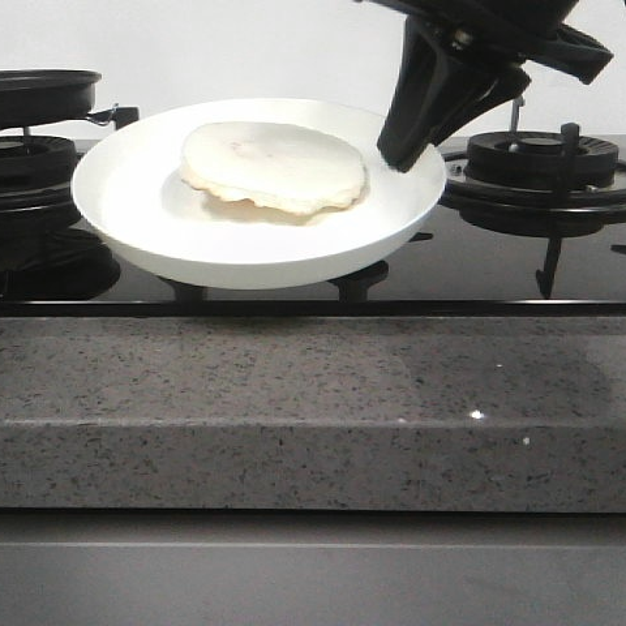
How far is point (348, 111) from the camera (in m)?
0.38
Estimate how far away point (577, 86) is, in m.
0.76
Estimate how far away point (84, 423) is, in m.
0.23
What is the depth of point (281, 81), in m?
0.76
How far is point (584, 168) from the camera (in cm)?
46.8
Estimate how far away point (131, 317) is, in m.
0.31
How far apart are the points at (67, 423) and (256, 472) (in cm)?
7.2
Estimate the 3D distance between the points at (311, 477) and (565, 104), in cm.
70.3
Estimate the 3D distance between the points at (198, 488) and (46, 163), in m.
0.34
